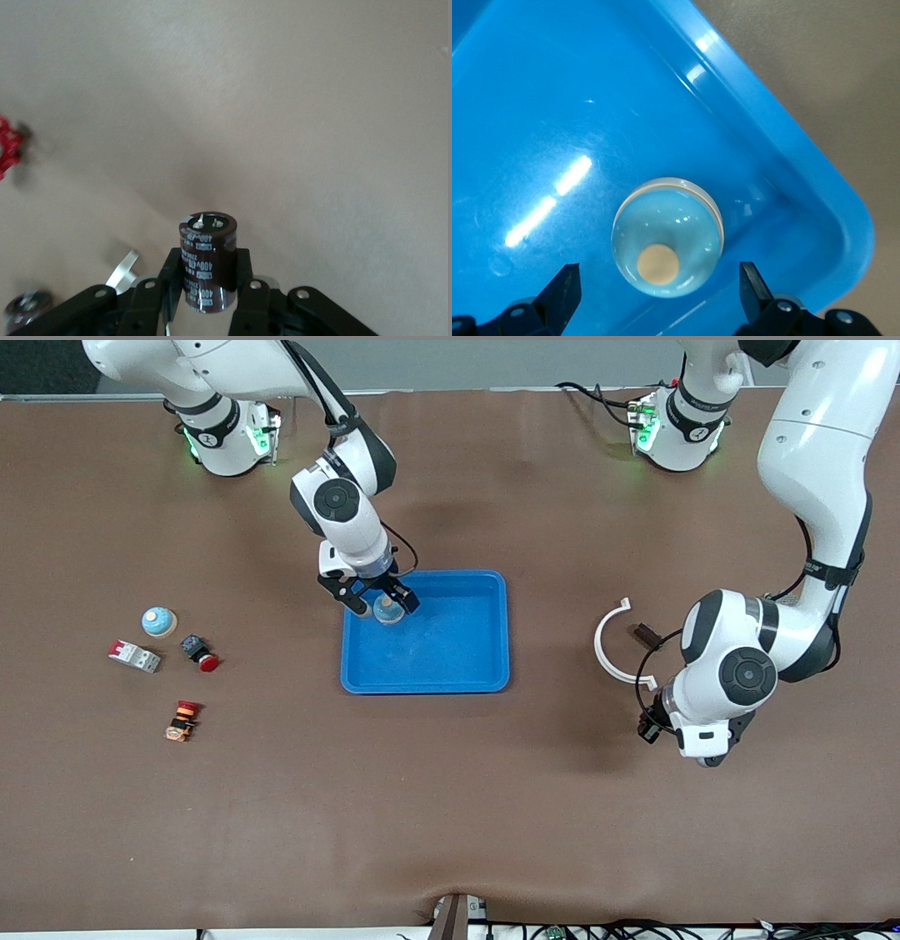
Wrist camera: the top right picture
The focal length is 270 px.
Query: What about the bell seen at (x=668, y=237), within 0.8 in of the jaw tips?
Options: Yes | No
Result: No
